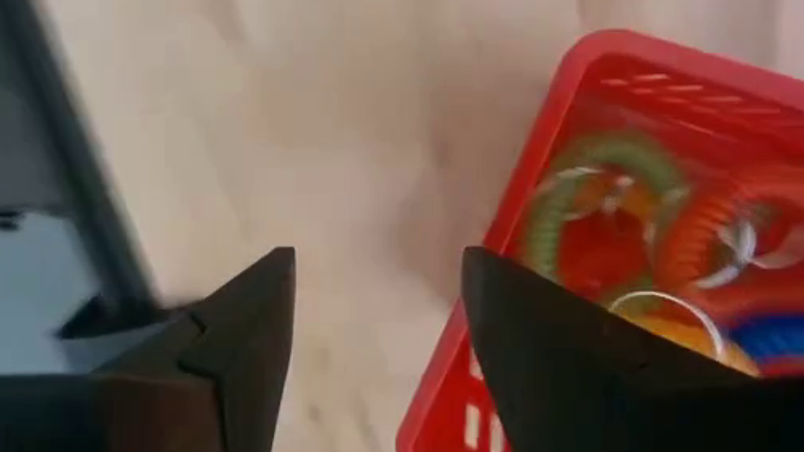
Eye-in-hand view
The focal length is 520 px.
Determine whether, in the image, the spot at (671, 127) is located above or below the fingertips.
Above
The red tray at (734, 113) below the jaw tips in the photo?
No
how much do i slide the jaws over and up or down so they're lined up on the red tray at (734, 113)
Right by 3.8 in, up by 0.9 in
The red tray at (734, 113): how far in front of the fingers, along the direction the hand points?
1.6 in
